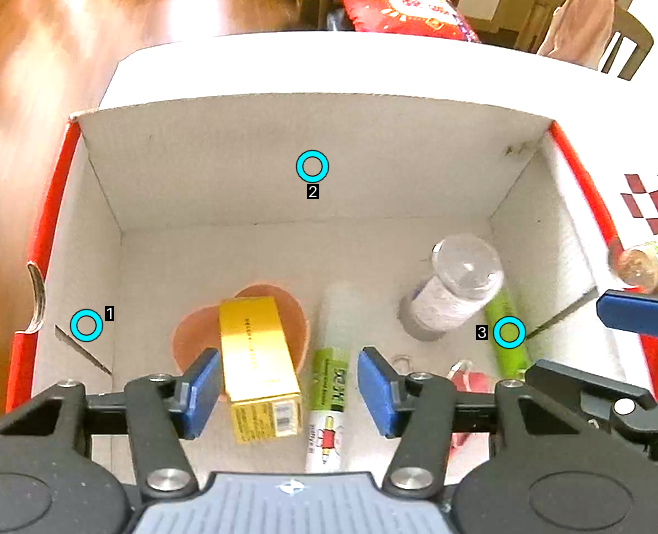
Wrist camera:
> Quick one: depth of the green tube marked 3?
That's 10.0 inches.
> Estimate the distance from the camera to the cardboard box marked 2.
About 9.4 inches from the camera.
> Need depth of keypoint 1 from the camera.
It's about 7.1 inches away.
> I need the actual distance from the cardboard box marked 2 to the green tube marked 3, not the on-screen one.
Best guess: 6.5 inches.
